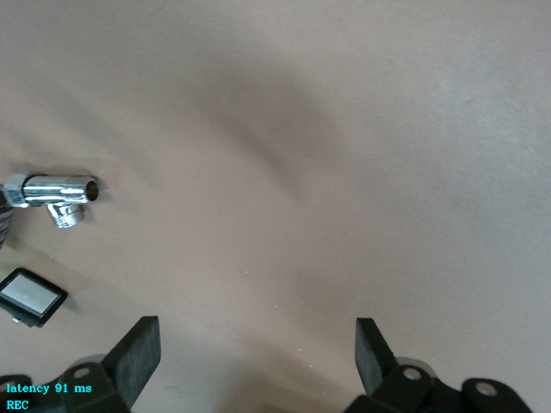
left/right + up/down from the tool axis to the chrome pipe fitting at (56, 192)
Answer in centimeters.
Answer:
14.0 cm to the left, 6.9 cm up
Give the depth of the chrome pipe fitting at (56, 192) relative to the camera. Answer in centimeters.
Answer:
22.5 cm
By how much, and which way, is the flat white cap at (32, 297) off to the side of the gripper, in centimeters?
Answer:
21.0 cm to the left
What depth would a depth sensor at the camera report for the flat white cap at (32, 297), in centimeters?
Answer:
29.5 cm
